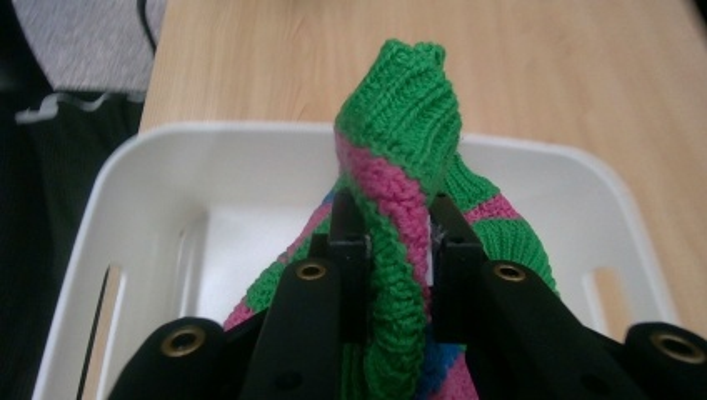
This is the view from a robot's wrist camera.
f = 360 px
The range from the camera to the white tub located at column 152, row 190 is 19.9 cm.
The range from the camera to the spot at column 149, row 217 is 20.3 cm.
The range from the camera to the spot at column 609, row 54 is 39.8 cm.
The range from the camera to the spot at column 295, row 289 is 6.6 cm.
The range from the camera to the spot at column 352, row 292 is 8.0 cm.
The range from the camera to the spot at column 149, row 345 is 5.7 cm.
Relative to the camera, the spot at column 501, row 57 sits at a depth of 36.8 cm.
The camera is separated from the spot at column 699, row 135 by 37.4 cm.
